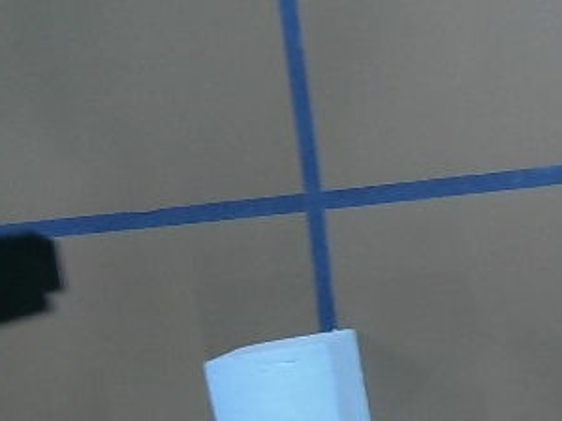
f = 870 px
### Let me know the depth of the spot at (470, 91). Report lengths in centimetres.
40.6 cm

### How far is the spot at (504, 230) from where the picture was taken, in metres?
0.400 m

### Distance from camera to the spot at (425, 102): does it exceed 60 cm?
No

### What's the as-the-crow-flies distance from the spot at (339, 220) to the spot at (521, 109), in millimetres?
102 mm

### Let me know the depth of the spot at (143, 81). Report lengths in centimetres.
45.1 cm

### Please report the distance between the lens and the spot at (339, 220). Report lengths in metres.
0.422 m

